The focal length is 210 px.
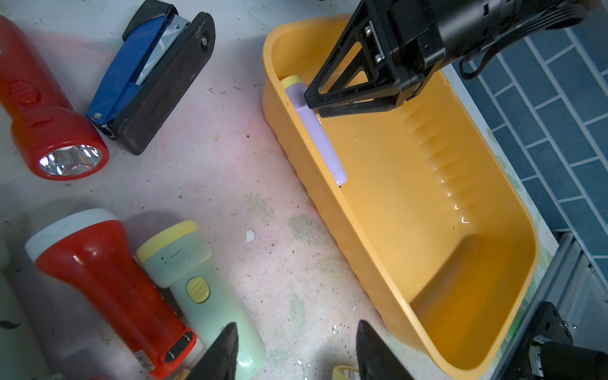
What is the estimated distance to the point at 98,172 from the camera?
185 mm

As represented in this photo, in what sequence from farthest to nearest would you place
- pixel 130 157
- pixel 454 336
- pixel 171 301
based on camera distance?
1. pixel 454 336
2. pixel 130 157
3. pixel 171 301

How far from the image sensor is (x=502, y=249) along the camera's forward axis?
281 millimetres

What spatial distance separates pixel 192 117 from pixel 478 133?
35.3 centimetres

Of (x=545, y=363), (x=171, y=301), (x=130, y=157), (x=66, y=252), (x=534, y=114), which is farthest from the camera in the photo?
(x=534, y=114)

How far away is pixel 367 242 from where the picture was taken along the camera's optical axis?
6.88 inches

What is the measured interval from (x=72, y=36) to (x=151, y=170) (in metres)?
0.144

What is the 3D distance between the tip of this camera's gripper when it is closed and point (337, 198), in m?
0.103

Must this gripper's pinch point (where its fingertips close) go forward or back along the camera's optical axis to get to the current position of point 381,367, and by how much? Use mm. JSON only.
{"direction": "back", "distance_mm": 29}

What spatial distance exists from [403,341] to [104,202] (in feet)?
0.985

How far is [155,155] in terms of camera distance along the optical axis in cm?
20.4

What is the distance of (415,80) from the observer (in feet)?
0.521

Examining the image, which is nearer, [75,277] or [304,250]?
[75,277]

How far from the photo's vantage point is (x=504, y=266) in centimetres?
26.2

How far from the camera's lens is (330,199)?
197 millimetres

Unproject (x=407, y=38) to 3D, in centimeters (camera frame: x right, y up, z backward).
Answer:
(7.6, 10.6, -14.6)

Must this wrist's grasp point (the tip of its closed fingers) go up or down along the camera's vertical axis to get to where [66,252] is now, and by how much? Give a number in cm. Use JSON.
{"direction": "up", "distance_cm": 2.2}

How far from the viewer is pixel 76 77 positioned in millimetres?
197

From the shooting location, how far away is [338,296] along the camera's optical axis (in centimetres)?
23.4

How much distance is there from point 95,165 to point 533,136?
73.6cm

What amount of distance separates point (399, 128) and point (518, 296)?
0.237 metres

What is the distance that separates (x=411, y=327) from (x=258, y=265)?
5.63 inches

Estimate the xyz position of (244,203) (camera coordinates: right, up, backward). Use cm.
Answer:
(-5.5, 0.0, -22.2)

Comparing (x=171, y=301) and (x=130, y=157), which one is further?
(x=130, y=157)

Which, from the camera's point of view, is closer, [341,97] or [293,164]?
[341,97]

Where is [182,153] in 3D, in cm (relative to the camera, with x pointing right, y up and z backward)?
(-11.4, 4.7, -21.3)

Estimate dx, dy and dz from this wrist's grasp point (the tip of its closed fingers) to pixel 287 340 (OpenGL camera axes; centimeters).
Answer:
(-0.9, -7.3, -11.0)
